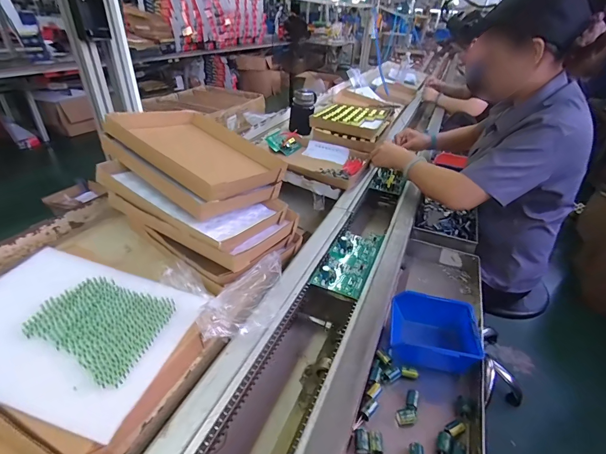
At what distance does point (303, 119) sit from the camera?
130.2 cm

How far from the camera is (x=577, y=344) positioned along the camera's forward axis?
1444 millimetres

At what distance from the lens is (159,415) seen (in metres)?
0.42

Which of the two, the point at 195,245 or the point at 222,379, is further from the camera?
the point at 195,245

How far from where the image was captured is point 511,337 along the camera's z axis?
1493 mm

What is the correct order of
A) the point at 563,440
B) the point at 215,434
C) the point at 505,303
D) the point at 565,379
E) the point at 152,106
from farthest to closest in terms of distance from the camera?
the point at 152,106 → the point at 565,379 → the point at 563,440 → the point at 505,303 → the point at 215,434

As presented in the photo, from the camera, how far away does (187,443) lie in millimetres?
370

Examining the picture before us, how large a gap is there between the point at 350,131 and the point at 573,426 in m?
1.40

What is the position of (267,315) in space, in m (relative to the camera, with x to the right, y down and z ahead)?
(-0.057, 0.141, 0.524)

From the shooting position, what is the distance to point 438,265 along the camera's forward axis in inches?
30.41

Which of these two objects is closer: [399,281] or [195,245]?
[195,245]

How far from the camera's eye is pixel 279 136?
113.9 centimetres

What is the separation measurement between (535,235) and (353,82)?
1748 millimetres

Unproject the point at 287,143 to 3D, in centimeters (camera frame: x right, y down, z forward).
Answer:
(-5.1, -28.0, 110.3)

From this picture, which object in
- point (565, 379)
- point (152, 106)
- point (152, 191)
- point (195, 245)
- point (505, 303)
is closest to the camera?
point (195, 245)

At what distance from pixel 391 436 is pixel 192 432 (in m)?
0.26

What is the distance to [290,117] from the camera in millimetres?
1309

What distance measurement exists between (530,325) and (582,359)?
218 mm

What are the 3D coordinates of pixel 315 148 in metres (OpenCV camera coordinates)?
(0.044, -0.287, 1.193)

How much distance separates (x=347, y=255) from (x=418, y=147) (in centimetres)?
66.2

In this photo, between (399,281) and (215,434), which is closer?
(215,434)

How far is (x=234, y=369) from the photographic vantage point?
1.474ft

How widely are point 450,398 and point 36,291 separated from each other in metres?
0.63
